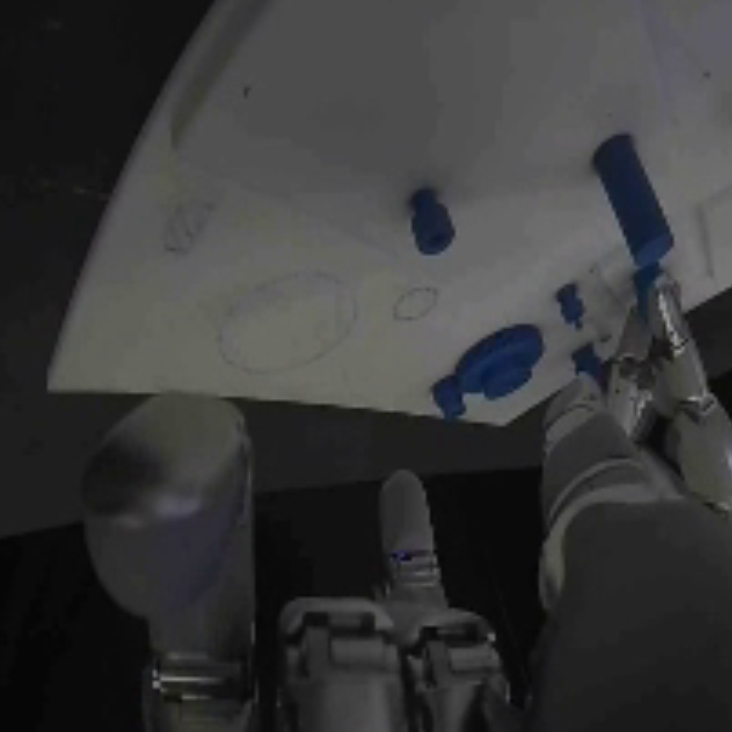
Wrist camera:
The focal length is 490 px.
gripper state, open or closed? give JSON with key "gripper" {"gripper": "open"}
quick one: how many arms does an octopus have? An octopus has eight arms.
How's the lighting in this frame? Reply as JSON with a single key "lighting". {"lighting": "dim"}
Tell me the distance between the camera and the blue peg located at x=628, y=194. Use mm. 156
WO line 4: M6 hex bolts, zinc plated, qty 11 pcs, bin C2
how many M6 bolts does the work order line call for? 11 pcs
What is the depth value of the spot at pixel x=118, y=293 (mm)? 172
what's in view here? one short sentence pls Several blue parts, including a cylinder and a round stepped disc, sit on a pale board with outlines drawn on it, with metallic robot fingers around it.
